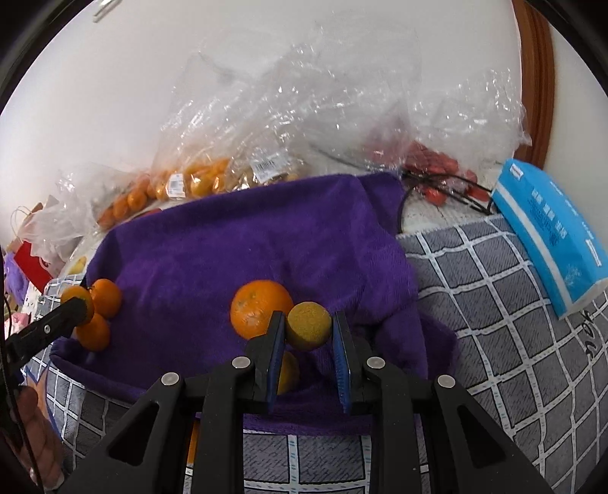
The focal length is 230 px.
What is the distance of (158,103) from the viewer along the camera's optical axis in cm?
29.0

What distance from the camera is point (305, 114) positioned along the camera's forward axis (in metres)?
0.216

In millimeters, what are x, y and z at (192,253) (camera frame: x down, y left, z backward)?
(-6, 121, -224)

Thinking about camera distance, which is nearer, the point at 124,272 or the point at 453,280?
the point at 453,280

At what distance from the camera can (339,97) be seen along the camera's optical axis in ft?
0.618

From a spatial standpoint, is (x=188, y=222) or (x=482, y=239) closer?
(x=482, y=239)

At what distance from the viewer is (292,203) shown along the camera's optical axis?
233mm

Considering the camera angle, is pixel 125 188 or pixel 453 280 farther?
pixel 125 188

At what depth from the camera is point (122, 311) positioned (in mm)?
181

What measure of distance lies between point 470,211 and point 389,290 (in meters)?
0.166

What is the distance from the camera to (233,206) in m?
0.239

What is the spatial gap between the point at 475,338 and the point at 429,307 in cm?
4.2

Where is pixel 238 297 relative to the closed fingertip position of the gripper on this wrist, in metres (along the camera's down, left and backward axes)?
(-0.012, 0.046, -0.013)

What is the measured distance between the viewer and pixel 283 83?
0.700 feet

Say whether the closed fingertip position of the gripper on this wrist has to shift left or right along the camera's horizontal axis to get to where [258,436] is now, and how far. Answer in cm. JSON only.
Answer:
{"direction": "left", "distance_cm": 3.1}

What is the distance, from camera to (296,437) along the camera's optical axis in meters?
0.106

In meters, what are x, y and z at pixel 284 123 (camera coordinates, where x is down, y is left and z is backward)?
(-0.154, 0.028, -0.232)

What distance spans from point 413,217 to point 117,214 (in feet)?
1.563

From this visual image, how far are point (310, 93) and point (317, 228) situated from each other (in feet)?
0.478

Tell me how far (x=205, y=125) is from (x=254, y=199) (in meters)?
0.172

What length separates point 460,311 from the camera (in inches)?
5.48

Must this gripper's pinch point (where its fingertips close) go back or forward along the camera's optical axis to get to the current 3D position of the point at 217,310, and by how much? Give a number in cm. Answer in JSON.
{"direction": "forward", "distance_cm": 4.2}

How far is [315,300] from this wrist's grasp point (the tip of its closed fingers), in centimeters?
3.7

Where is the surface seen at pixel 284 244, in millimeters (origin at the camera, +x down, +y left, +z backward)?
(-13, 22, -209)

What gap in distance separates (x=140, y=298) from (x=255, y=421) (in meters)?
0.177

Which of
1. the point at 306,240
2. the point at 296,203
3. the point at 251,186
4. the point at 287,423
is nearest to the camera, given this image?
the point at 287,423

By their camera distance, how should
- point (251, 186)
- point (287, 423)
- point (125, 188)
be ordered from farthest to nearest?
1. point (125, 188)
2. point (251, 186)
3. point (287, 423)
